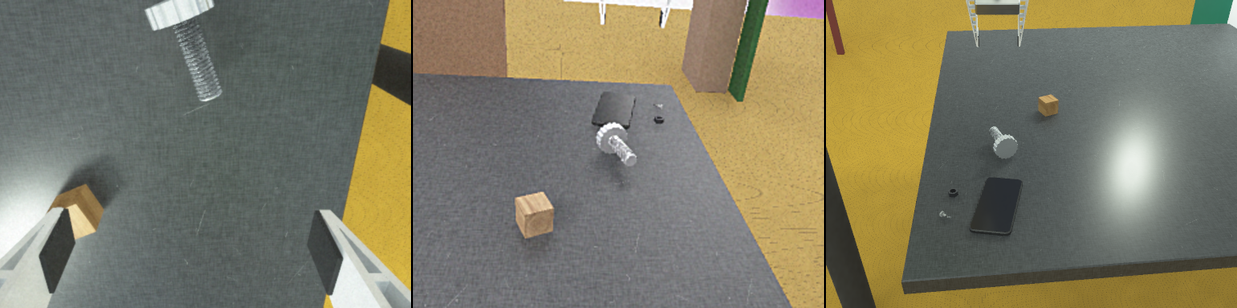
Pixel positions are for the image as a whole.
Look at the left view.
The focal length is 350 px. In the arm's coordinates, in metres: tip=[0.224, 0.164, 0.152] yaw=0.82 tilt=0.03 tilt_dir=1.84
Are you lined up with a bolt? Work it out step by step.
Bolt: at (189, 40)
Going straight down, the gripper lands at: (189, 65)
Error right in the image ≈ 0.000 m
Error up in the image ≈ 0.025 m
Image right, in the arm's axes = (cos(yaw), sin(yaw)) = (cos(0.82), sin(0.82)) = (0.682, 0.731)
Image up, in the arm's axes = (-sin(yaw), cos(yaw)) = (-0.731, 0.682)
Move = error right × image right + error up × image up = 0.000 × (0.682, 0.731) + 0.025 × (-0.731, 0.682) = (-0.018, 0.017) m
Target = tip + move = (0.224, 0.164) + (-0.018, 0.017) = (0.206, 0.181) m
Distance to move = √((-0.018)² + 0.017²) = 0.025 m
Lined up (within 0.02 m)? 0.025 ≥ 0.02, so no
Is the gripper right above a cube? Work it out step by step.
Cube: at (80, 209)
Going straight down, the gripper lands at: (189, 65)
Error right in the image ≈ -0.100 m
Error up in the image ≈ -0.123 m
Image right, in the arm's axes = (cos(yaw), sin(yaw)) = (cos(0.82), sin(0.82)) = (0.682, 0.731)
Image up, in the arm's axes = (-sin(yaw), cos(yaw)) = (-0.731, 0.682)
Move = error right × image right + error up × image up = -0.100 × (0.682, 0.731) + (-0.123) × (-0.731, 0.682) = (0.022, -0.157) m
Target = tip + move = (0.224, 0.164) + (0.022, -0.157) = (0.246, 0.007) m
Distance to move = √(0.022² + (-0.157)²) = 0.159 m
Lined up (within 0.02 m)? 0.159 ≥ 0.02, so no
